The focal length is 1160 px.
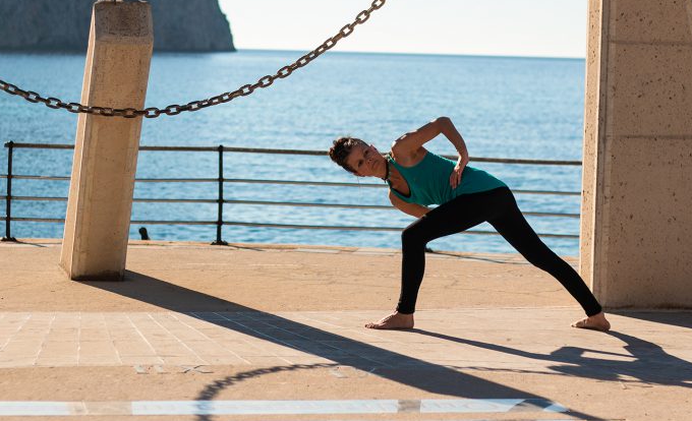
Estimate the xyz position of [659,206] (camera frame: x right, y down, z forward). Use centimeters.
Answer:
(223, -3, 828)

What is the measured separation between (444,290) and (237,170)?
169 feet

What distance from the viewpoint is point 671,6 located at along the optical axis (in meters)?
8.28

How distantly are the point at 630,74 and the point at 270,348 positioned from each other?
3494 millimetres

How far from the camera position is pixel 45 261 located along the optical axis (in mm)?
10646

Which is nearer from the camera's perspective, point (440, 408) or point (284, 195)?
point (440, 408)

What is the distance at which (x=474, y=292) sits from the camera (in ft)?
30.6

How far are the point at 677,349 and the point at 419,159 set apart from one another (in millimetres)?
1854

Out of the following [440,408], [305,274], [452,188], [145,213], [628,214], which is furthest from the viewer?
[145,213]

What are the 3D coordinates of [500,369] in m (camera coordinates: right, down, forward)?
(0.79, 0.81, 5.93)

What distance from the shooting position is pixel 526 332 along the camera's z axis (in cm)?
725

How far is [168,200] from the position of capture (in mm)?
16814

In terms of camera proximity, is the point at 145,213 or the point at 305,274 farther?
the point at 145,213

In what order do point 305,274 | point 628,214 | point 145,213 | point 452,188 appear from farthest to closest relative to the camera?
point 145,213 → point 305,274 → point 628,214 → point 452,188

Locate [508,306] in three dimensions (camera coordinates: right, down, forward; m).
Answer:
(1.22, 0.72, 8.72)

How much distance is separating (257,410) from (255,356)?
113 cm

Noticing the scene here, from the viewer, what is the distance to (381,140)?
7550 cm

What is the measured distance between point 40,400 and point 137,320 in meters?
2.41

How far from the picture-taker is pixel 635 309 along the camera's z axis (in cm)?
832

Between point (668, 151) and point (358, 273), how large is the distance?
10.4 feet

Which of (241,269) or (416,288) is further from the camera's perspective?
(241,269)

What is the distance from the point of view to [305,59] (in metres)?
9.03

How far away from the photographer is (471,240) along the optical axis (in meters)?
41.1
